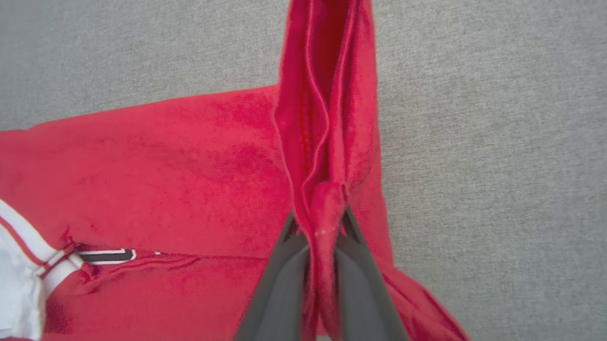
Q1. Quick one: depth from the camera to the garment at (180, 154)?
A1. The garment at (180, 154) sits about 18.1 cm away.

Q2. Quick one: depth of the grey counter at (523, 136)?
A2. The grey counter at (523, 136) sits about 14.3 cm away.

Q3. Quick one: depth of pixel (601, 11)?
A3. Pixel (601, 11) sits about 14.4 cm away.

